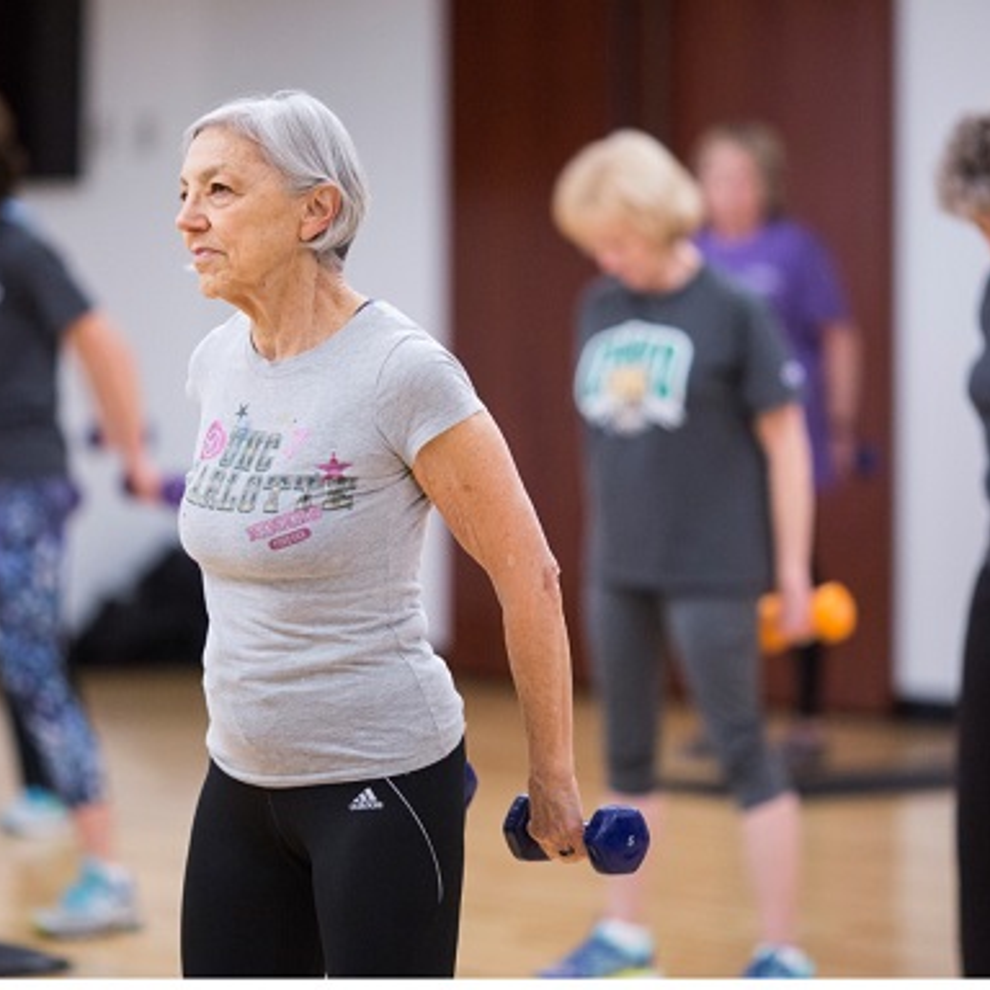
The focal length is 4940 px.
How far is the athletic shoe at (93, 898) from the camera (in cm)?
1004.7
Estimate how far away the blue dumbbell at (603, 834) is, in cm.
522.4
